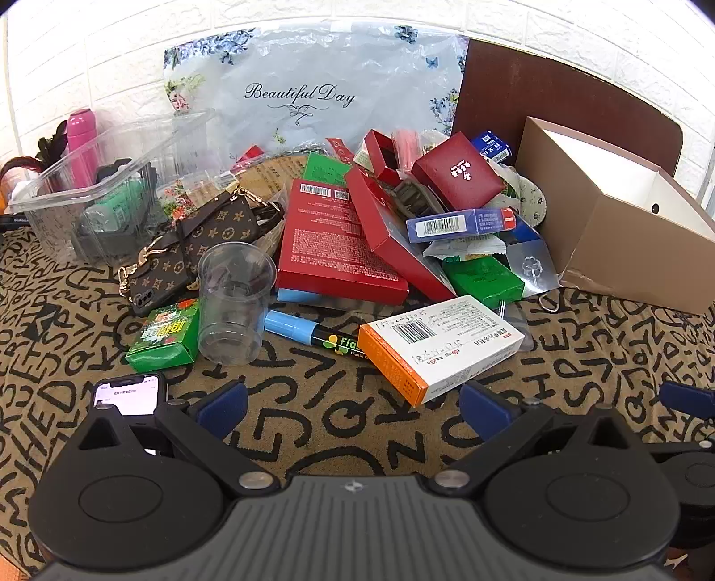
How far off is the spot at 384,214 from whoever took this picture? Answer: 10.1 in
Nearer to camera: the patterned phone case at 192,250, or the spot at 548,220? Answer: the patterned phone case at 192,250
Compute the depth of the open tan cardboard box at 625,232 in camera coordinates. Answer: 9.4 in
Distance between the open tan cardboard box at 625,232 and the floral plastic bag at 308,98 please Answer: 18.1 in
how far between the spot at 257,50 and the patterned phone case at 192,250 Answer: 13.9 in
